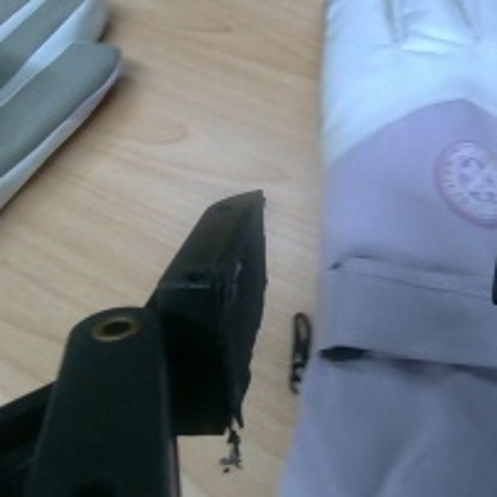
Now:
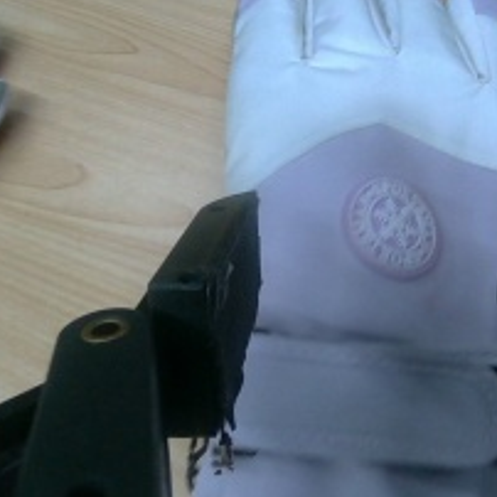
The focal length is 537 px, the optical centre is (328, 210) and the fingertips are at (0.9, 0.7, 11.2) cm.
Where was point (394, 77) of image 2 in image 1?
[475, 62]
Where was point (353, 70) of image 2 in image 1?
[440, 53]
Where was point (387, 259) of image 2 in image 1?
[471, 208]
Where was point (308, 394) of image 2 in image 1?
[405, 310]
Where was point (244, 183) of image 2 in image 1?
[342, 143]
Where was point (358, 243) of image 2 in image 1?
[448, 193]
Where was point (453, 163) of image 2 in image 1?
out of view
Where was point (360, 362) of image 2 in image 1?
[448, 288]
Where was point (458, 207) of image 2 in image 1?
out of view
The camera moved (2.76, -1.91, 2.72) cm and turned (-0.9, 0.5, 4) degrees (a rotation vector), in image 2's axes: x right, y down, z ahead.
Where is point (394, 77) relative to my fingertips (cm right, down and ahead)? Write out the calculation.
Match in image 1: (475, 62)
Lens distortion: small
Without the rotation = (475, 62) rotated by (0.9, -0.5, -4) degrees = (460, 43)
Parallax in x = 460 − 394 = 66 px
Pixels from centre = 460 − 328 = 132 px
Depth = (focal length × move right − pixels from centre × move ahead) ÷ parallax = (537 × 2.76 − 132 × 2.72) ÷ 66 = (1482.12 − 359.04) ÷ 66 = 1123.08 ÷ 66 = 17.0 cm
Right of the camera = (x − centre x) × depth ÷ focal length = (394 − 328) × 17.0 ÷ 537 = 2.1 cm
Down from the camera = (y − centre y) × depth ÷ focal length = (77 − 210) × 17.0 ÷ 537 = -4.2 cm
From the fingertips = (right, down, depth) − fingertips = (2.1, -4.2, 17.0) − (0.9, 0.7, 11.2) = (1.2, -4.9, 5.8) cm
Would the fingertips close on that exact spot? no
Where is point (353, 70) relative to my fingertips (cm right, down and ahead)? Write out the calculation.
Match in image 1: (440, 53)
Lens distortion: small
Without the rotation = (440, 53) rotated by (0.9, -0.5, -4) degrees = (424, 37)
Parallax in x = 424 − 353 = 71 px
Pixels from centre = 424 − 328 = 96 px
Depth = (focal length × move right − pixels from centre × move ahead) ÷ parallax = (537 × 2.76 − 96 × 2.72) ÷ 71 = (1482.12 − 261.12) ÷ 71 = 1221 ÷ 71 = 17.2 cm
Right of the camera = (x − centre x) × depth ÷ focal length = (353 − 328) × 17.2 ÷ 537 = 0.8 cm
Down from the camera = (y − centre y) × depth ÷ focal length = (70 − 210) × 17.2 ÷ 537 = -4.5 cm
From the fingertips = (right, down, depth) − fingertips = (0.8, -4.5, 17.2) − (0.9, 0.7, 11.2) = (-0.1, -5.2, 6.0) cm
Would the fingertips close on that exact spot? no
